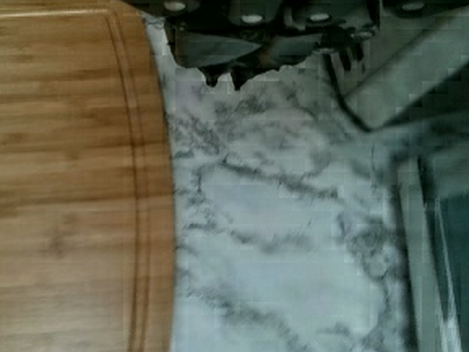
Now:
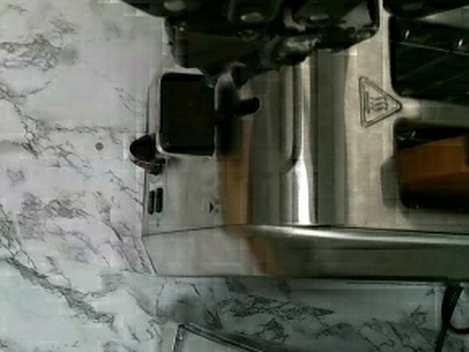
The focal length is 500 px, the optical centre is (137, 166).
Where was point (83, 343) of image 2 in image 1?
[316, 220]
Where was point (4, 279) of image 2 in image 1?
[224, 182]
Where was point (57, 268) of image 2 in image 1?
[267, 160]
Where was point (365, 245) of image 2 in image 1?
out of view
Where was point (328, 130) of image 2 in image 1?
out of view
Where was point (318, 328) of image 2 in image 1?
out of view
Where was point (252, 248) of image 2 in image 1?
out of view
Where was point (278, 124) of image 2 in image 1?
out of view
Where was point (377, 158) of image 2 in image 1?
out of view
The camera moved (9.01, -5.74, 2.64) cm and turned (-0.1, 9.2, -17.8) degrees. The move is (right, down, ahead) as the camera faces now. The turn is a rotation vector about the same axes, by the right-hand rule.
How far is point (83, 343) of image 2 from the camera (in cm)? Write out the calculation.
Same point in image 1: (316, 220)
Lens distortion: small
Without the rotation = (316, 220) rotated by (0.1, -9.2, 17.8) degrees = (207, 255)
Disparity in x = 207 - 83 = 124 px
Pixels from centre = 207 - 137 = 70 px
Depth = (focal length * move right - pixels from centre * move ahead) / disparity = (500 * 9.01 - 70 * 2.64) / 124 = (4505 - 184.8) / 124 = 4320.2 / 124 = 34.8 cm
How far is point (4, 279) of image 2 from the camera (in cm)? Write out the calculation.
Same point in image 1: (224, 182)
Lens distortion: small
Without the rotation = (224, 182) rotated by (0.1, -9.2, 17.8) degrees = (135, 194)
Disparity in x = 135 - 4 = 131 px
Pixels from centre = 135 - 137 = -2 px
Depth = (focal length * move right - pixels from centre * move ahead) / disparity = (500 * 9.01 - (-2) * 2.64) / 131 = (4505 - (-5.28)) / 131 = 4510.28 / 131 = 34.4 cm
